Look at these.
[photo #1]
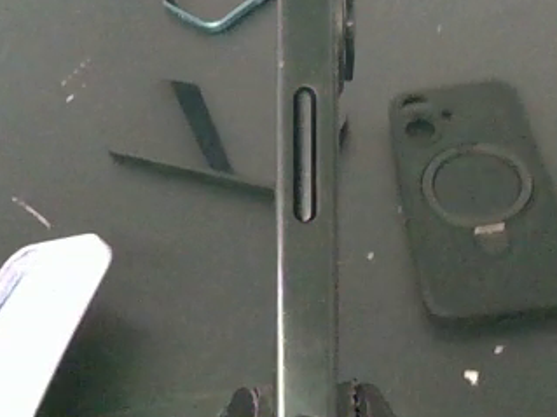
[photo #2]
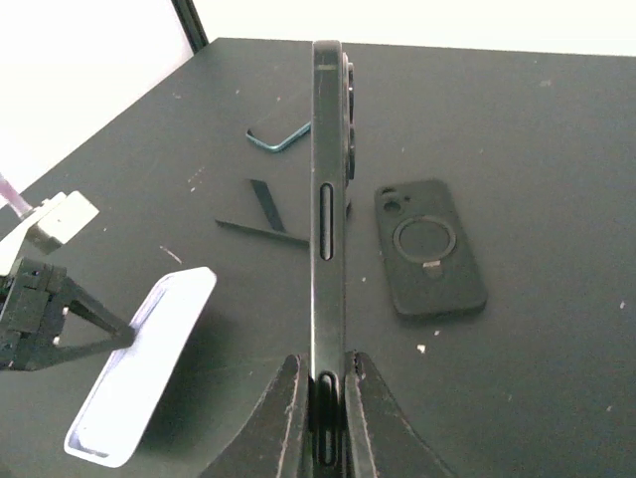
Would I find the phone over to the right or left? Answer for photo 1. Right
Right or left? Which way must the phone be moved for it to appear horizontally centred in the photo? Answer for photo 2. Left
